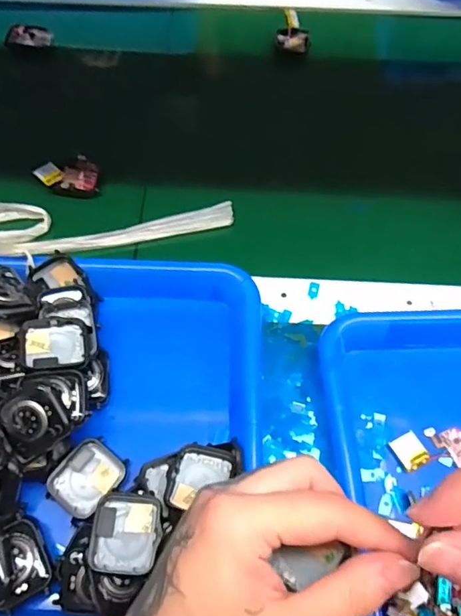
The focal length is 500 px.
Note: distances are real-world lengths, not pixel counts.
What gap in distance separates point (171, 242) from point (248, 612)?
305mm

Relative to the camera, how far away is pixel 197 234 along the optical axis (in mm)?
434

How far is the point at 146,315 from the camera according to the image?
0.382 metres

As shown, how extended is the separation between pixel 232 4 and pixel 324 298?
43.1cm

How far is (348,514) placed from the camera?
0.638 feet

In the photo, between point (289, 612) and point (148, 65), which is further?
point (148, 65)

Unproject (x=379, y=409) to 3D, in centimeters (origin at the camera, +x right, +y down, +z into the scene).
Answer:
(10.3, 7.1, 34.8)

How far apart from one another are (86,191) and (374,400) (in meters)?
0.298

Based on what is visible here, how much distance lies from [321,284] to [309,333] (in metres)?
0.046

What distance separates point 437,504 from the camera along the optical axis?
182 mm

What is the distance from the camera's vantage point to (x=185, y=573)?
184 mm

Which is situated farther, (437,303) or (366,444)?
(437,303)

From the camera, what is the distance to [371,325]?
0.358m

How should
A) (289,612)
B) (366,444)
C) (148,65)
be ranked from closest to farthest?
1. (289,612)
2. (366,444)
3. (148,65)

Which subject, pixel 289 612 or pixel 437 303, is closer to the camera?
pixel 289 612

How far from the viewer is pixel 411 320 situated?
1.194 feet

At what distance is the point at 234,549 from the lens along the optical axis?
0.598ft

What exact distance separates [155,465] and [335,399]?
0.406ft

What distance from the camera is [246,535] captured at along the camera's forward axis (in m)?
0.185

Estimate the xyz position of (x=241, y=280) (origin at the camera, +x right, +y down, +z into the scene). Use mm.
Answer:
(8, -19, 369)

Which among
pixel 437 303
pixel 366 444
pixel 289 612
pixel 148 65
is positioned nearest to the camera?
pixel 289 612

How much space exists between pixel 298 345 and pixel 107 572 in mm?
200

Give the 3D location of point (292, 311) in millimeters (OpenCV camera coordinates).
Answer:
(47, 4, 390)
